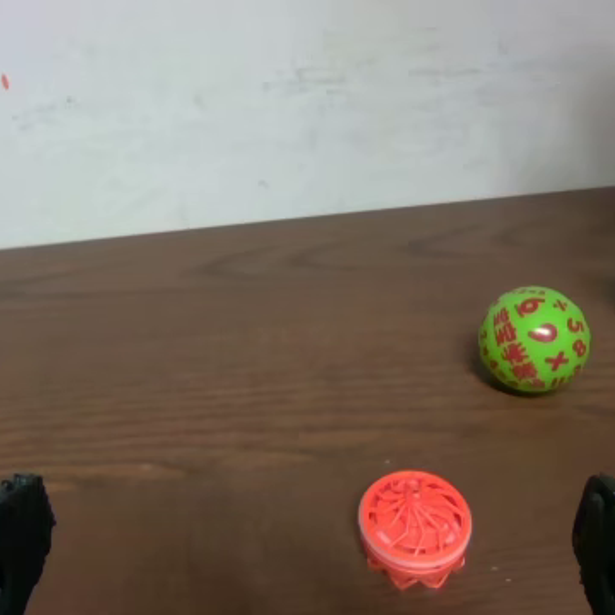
0.09 metres: is the orange toy @ column 414, row 511 wider than that?
=> No
At what distance from the camera does the orange toy @ column 414, row 511 appear?
=> Around 0.260 metres
